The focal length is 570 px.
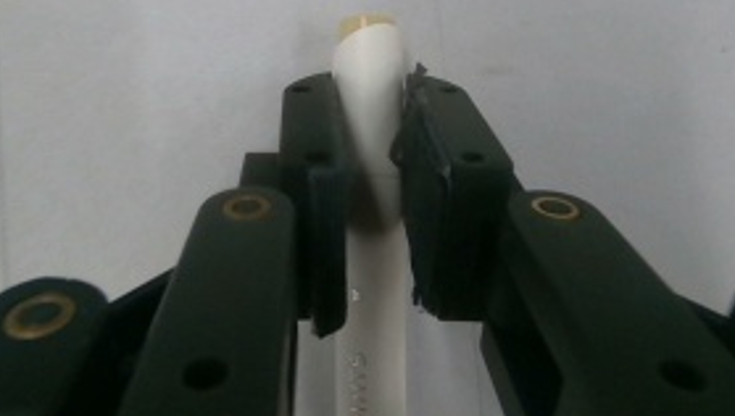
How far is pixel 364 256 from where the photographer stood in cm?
9.9

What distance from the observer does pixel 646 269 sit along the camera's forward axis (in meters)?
0.07

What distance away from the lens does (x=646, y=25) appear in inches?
4.61

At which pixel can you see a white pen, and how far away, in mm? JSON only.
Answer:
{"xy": [364, 93], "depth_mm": 98}

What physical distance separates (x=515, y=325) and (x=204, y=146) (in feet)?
0.22

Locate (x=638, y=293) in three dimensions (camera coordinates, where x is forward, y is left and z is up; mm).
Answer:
(66, -30, -9)

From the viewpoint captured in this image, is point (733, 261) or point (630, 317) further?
point (733, 261)

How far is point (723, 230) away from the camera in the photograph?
117 mm

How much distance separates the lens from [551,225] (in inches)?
3.06

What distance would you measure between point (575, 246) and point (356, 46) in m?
0.05

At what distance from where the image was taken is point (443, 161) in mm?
82

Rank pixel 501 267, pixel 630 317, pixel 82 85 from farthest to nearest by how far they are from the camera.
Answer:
1. pixel 82 85
2. pixel 501 267
3. pixel 630 317

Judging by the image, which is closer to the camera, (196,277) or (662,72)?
(196,277)

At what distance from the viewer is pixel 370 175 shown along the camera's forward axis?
3.92 inches

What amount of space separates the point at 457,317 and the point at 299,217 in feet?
0.10

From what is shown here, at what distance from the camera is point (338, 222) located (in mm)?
83

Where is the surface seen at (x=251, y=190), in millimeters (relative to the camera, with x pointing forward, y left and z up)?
(83, 17, 3)
